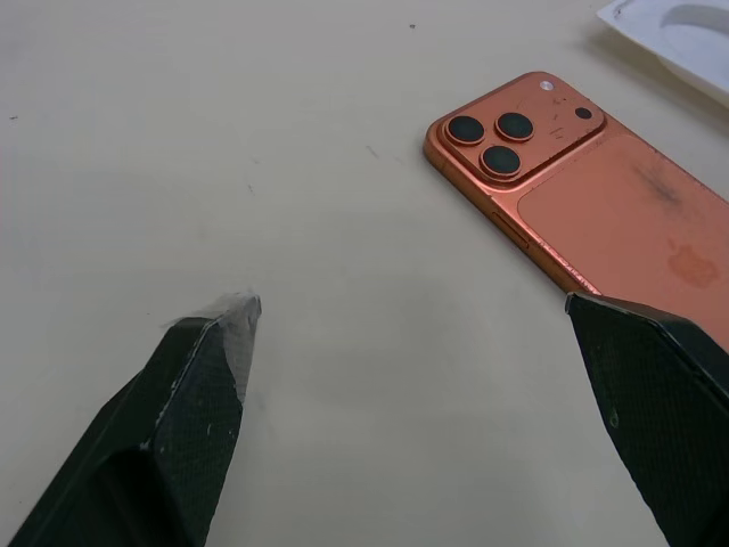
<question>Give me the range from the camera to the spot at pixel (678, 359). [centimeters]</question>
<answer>6.5 cm</answer>
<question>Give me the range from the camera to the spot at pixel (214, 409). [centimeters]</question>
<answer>7.4 cm</answer>
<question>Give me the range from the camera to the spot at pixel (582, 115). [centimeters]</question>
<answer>17.6 cm</answer>
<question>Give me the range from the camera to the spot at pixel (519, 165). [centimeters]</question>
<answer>16.1 cm</answer>
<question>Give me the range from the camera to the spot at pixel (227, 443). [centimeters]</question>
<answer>7.9 cm</answer>
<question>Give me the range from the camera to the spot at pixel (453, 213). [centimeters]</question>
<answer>16.4 cm</answer>
